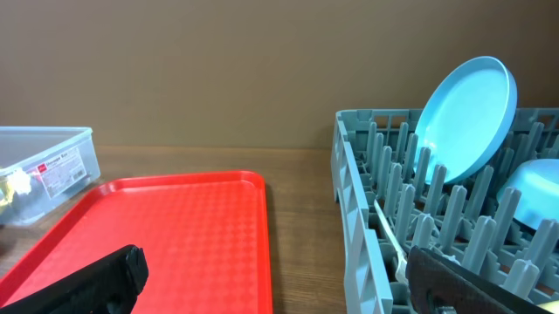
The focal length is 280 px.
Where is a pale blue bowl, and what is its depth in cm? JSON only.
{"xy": [465, 122], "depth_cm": 40.1}
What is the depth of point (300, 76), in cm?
56.9
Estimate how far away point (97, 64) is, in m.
0.611
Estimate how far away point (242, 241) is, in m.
0.373
